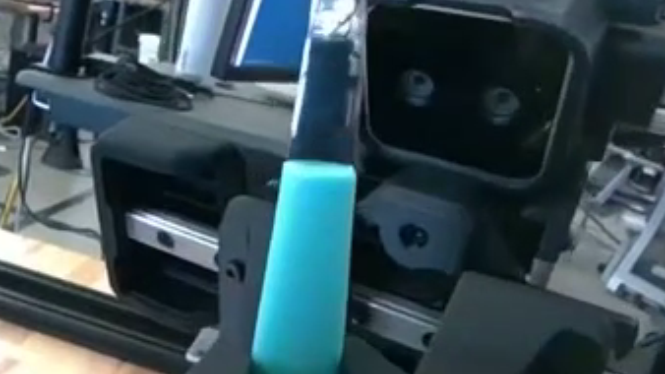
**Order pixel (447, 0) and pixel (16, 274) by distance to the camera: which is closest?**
pixel (447, 0)

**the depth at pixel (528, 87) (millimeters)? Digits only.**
139

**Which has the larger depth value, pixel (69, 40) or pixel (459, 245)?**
pixel (69, 40)

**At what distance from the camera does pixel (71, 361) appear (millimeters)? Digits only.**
500

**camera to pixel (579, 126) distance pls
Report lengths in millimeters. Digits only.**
142

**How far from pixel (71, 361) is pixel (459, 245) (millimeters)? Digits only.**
446

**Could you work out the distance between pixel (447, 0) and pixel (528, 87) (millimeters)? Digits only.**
24

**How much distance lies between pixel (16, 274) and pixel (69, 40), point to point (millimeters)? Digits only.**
495

